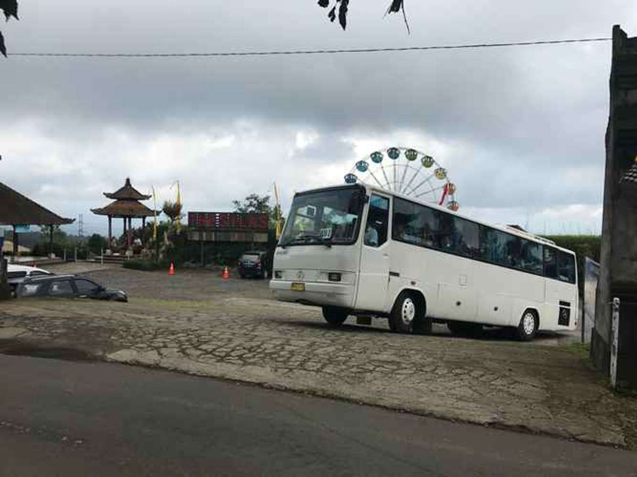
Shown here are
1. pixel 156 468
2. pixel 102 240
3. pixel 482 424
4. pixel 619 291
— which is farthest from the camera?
pixel 102 240

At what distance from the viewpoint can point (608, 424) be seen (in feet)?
18.7

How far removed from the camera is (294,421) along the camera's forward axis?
18.0 ft

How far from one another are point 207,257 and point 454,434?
39.8 metres

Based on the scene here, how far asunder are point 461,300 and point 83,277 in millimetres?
10312

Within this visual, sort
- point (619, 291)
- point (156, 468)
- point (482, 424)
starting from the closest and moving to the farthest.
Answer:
1. point (156, 468)
2. point (482, 424)
3. point (619, 291)

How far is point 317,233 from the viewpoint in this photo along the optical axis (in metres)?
11.5

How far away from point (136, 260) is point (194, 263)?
4.24 meters

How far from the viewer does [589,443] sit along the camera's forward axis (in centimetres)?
530

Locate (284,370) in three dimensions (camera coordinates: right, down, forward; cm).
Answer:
(-43, 166, 728)

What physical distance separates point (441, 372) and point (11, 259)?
38655 millimetres

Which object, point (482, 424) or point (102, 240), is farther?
point (102, 240)

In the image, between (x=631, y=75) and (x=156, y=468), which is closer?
(x=156, y=468)

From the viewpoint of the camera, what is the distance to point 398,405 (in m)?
6.16

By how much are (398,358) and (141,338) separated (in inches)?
157

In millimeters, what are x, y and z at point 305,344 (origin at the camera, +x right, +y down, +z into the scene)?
(-189, 1605, 8766)

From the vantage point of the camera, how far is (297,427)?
17.4 feet

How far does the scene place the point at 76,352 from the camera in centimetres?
837

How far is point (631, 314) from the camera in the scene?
6.66 metres

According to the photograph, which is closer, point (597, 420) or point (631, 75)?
point (597, 420)

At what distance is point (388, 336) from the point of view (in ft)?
34.4

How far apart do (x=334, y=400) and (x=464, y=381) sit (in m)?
1.73

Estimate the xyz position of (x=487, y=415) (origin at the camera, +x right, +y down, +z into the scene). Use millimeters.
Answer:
(1706, 1792, 5875)
